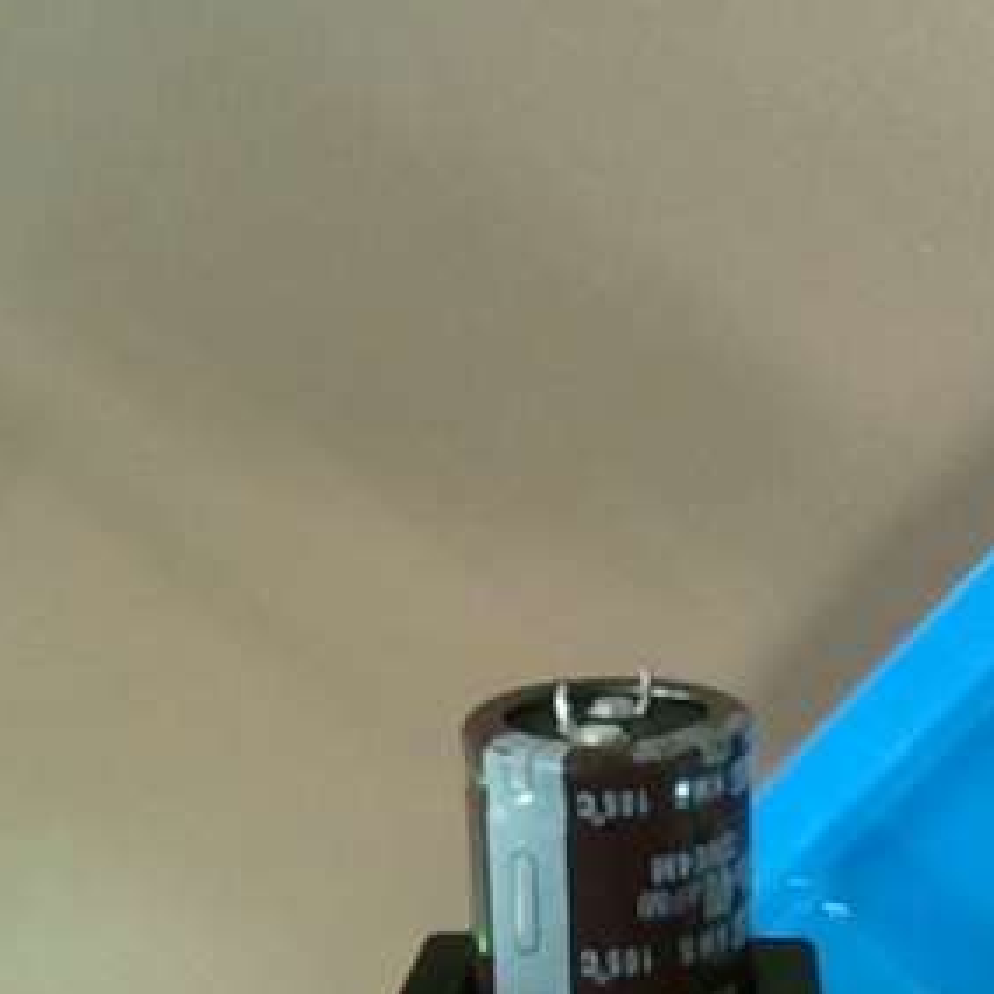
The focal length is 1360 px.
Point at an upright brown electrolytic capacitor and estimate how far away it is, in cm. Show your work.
Location: (614, 918)
Edge pixels: (474, 929), (750, 929)
Span in pixels = 750 - 474 = 276 px
Real span ~ 2.8 cm
Distance = focal length * real span / span in pixels = 1360 * 2.8 / 276 = 13.8 cm
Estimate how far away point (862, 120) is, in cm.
25.5
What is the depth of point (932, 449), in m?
0.267
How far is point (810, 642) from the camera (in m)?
0.285
